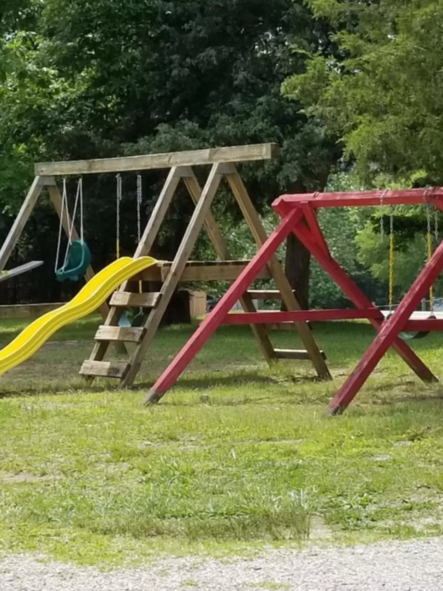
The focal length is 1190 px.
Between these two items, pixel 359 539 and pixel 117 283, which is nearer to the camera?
pixel 359 539

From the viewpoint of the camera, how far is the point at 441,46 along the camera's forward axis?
10155 mm

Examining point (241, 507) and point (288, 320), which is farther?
point (288, 320)

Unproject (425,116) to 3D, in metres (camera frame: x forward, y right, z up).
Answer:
(10.54, 1.81, 1.59)

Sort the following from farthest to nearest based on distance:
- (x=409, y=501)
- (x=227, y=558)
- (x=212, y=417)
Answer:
(x=212, y=417) → (x=409, y=501) → (x=227, y=558)

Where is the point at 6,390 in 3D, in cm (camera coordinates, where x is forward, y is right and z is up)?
(1211, -218, -96)

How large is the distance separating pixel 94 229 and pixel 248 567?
16.9m

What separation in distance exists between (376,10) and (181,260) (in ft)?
10.4

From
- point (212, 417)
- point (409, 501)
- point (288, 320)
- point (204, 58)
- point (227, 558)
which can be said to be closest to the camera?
point (227, 558)

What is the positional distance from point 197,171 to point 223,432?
15.8 metres

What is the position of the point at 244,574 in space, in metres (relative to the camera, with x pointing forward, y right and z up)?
(4.92, 0.10, -1.13)

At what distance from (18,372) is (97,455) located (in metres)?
6.47

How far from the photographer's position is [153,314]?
12.2 metres

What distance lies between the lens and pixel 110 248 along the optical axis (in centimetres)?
2426

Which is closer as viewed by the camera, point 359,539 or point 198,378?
point 359,539

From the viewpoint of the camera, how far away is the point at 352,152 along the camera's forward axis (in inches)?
448

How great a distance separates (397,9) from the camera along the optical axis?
36.3ft

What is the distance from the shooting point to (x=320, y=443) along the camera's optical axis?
8.25 m

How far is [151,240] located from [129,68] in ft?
30.1

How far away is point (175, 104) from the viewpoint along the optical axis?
20.8 m

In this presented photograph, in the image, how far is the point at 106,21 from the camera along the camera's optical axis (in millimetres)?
21048

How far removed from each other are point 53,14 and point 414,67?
12.4m

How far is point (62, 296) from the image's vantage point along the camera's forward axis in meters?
27.6
